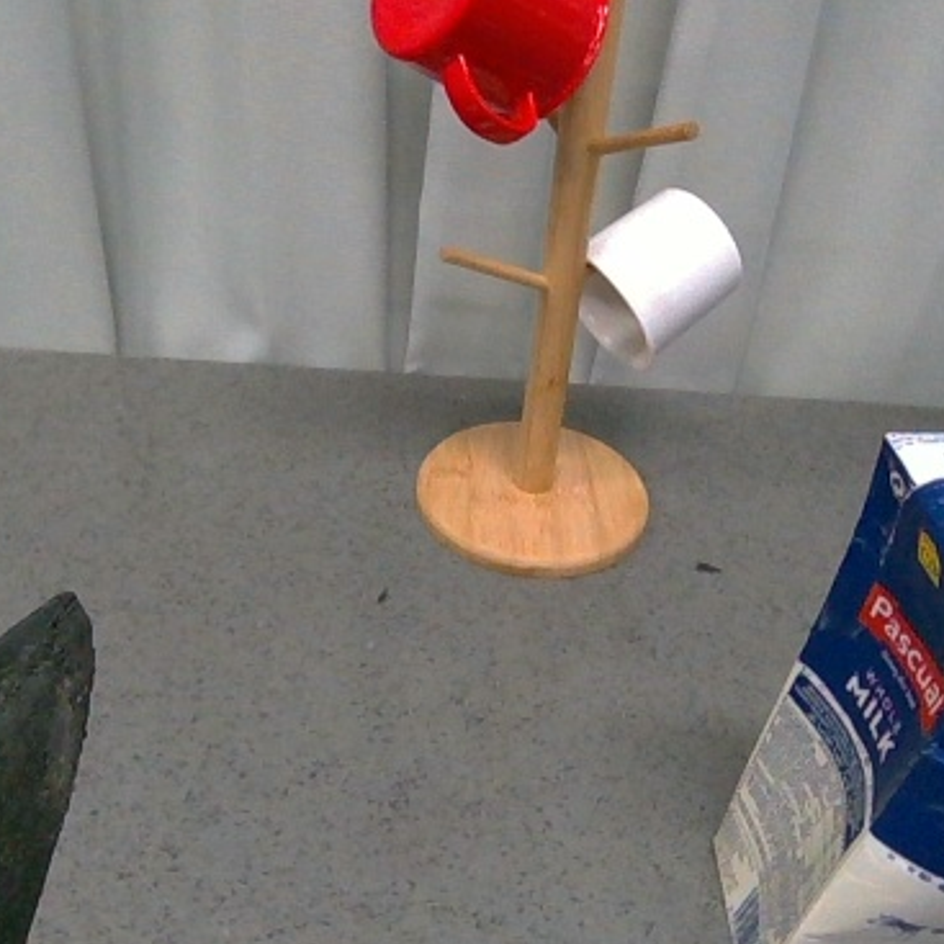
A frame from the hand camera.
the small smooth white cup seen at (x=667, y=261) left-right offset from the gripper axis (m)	0.11 right
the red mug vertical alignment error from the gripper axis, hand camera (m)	0.02 up
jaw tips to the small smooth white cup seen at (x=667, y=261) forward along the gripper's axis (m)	0.39
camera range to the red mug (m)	0.38
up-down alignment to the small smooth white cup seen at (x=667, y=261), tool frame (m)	0.10 down
